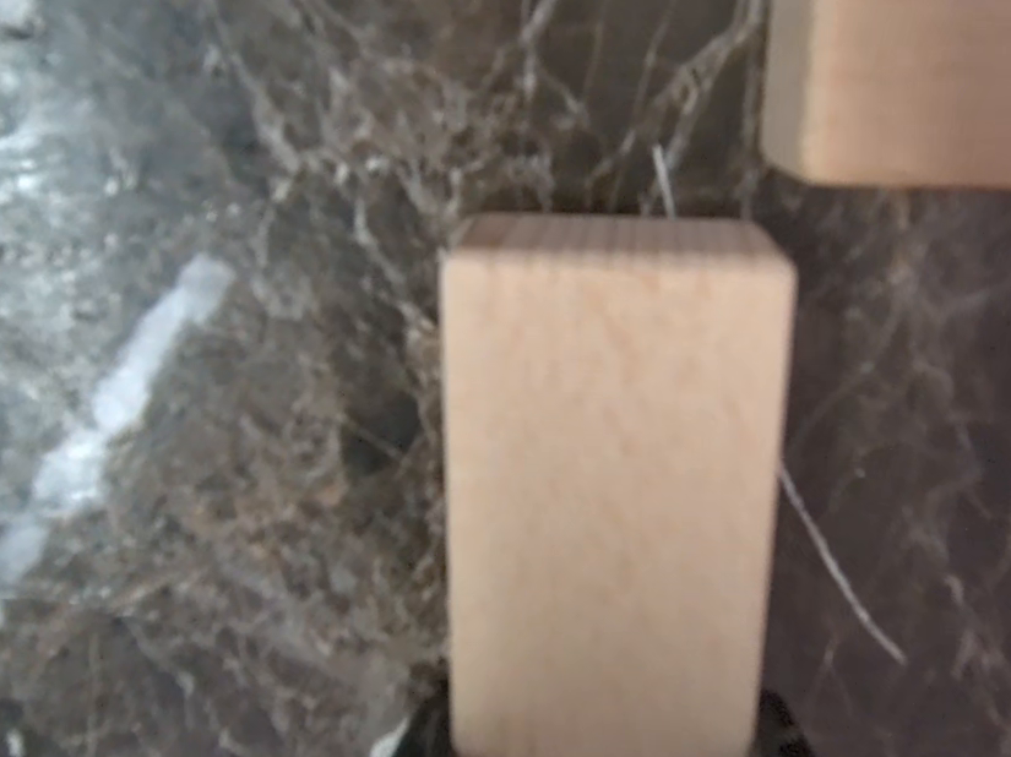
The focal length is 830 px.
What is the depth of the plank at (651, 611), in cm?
7.6
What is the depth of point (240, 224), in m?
0.08
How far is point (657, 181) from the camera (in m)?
0.08
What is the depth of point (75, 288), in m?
0.08
